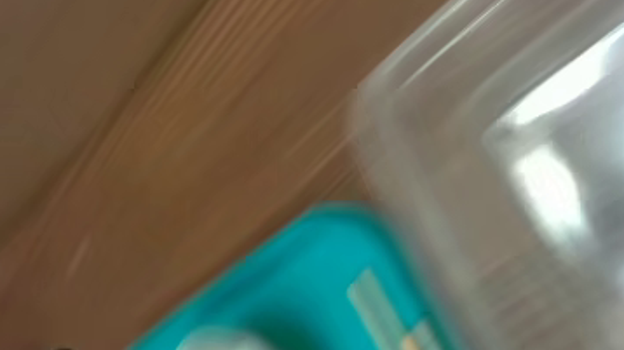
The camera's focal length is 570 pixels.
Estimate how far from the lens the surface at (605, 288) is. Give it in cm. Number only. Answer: 24.3
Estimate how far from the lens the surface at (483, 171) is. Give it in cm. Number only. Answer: 27.9
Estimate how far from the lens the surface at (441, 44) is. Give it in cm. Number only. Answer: 29.4
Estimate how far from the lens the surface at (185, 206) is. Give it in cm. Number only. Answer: 42.4
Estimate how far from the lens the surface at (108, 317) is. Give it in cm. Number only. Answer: 48.4
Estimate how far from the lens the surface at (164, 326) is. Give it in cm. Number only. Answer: 41.9
